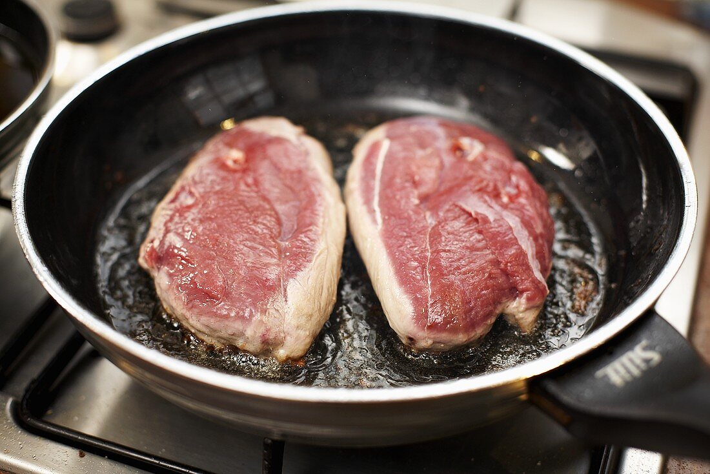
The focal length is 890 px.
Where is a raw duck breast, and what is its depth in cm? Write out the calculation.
Location: (251, 241)
Edges: (236, 345), (266, 117)
Apparent size = √((266 - 236)² + (345 - 117)²) = 230 px
Actual size ≈ 9.3 cm
Distance = focal length · actual size / apparent size = 890 · 9.3 / 230 = 36.0 cm
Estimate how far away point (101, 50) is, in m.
0.501
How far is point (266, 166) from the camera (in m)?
0.388
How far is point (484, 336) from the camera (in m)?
0.349
